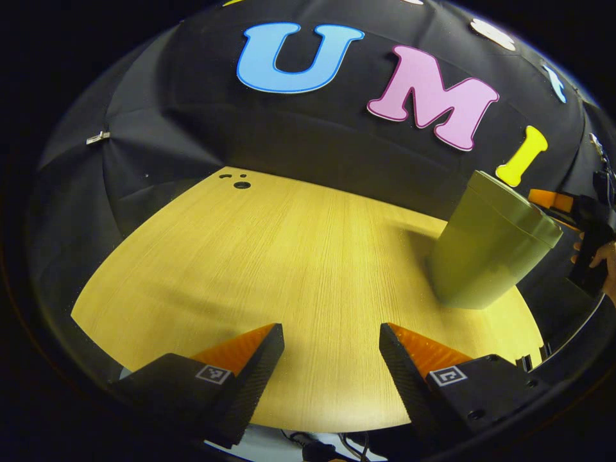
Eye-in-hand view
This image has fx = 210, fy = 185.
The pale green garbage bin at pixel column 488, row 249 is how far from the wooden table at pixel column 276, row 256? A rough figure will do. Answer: 0.39m
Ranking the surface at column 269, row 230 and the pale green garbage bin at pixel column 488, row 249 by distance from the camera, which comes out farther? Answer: the surface at column 269, row 230
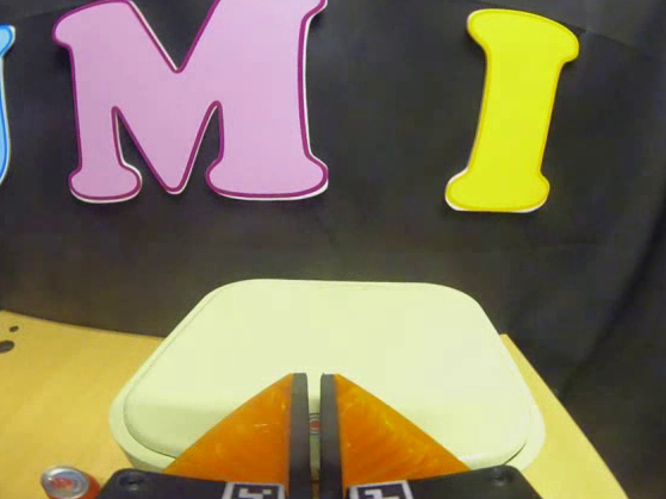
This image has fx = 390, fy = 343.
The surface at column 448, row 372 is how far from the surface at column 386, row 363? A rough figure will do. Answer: 0.04m
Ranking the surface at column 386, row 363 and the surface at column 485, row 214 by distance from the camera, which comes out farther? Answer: the surface at column 485, row 214
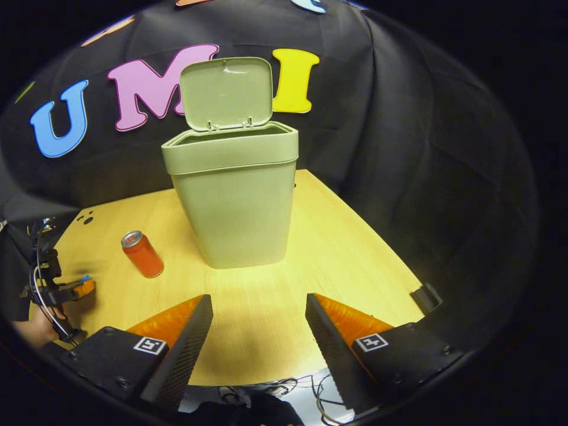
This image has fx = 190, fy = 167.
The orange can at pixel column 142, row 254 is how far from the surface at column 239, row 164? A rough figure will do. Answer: 0.28m
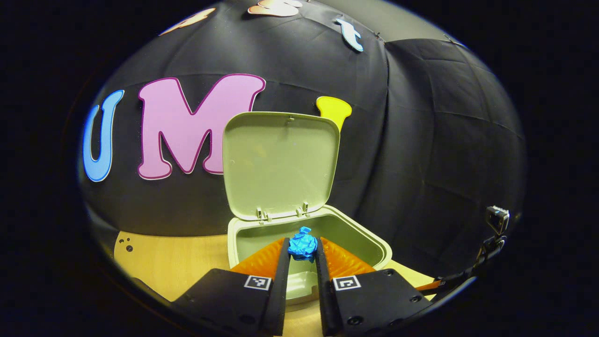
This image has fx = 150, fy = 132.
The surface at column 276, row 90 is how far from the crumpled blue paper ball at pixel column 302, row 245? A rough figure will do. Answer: 0.41m
